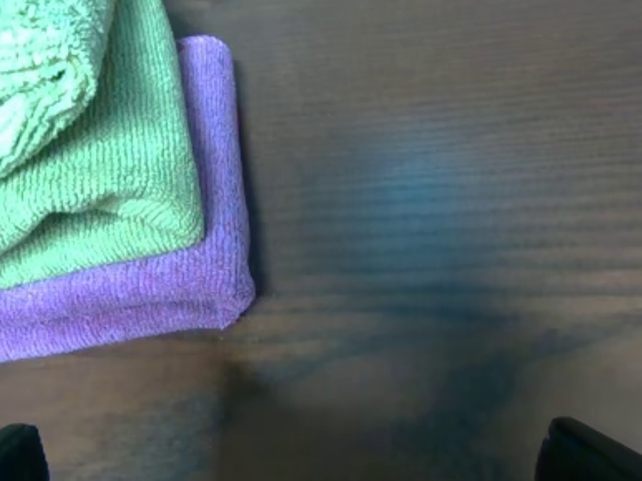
The pink-purple cloth @ (108, 304), left of the hand or right of it?
Answer:
left
Give me the depth of the pink-purple cloth @ (108, 304).
Answer:
172 mm
